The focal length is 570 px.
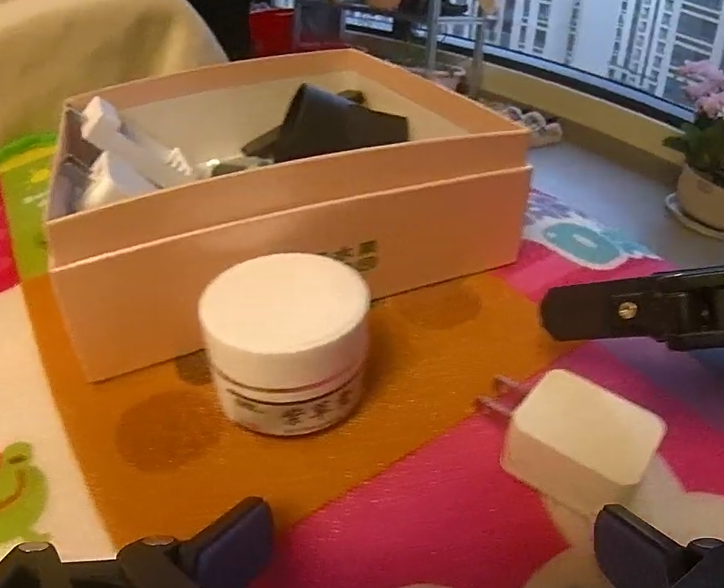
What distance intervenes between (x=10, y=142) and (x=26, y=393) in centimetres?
33.0

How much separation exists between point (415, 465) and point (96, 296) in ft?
0.402

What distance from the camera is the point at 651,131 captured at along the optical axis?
72.52 inches

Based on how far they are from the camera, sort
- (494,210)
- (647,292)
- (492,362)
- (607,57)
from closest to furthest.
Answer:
(647,292) < (492,362) < (494,210) < (607,57)

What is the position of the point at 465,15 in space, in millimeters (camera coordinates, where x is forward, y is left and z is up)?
(2112, -383, 1143)

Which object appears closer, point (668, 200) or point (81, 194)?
point (81, 194)

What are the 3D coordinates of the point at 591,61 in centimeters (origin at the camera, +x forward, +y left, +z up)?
(222.2, -96.0, 104.9)

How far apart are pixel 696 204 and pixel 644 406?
1.600m

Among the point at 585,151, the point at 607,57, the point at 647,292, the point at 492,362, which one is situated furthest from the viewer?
the point at 607,57

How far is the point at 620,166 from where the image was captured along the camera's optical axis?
183.1 centimetres

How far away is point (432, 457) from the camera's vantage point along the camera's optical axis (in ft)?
0.575

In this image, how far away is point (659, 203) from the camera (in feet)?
5.335

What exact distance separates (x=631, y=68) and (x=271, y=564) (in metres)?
2.497

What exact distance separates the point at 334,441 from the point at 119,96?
26.5cm

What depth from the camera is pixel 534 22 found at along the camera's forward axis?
7.654 feet

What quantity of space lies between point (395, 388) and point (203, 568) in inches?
4.49

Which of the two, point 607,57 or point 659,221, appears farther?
point 607,57

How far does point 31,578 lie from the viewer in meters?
0.078

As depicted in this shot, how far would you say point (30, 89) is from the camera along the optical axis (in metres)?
0.409

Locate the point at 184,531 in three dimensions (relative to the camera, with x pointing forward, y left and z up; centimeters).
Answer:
(15.2, 5.4, -6.7)

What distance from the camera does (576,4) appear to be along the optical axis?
2.171 meters

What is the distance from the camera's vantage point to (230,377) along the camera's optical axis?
0.171 meters
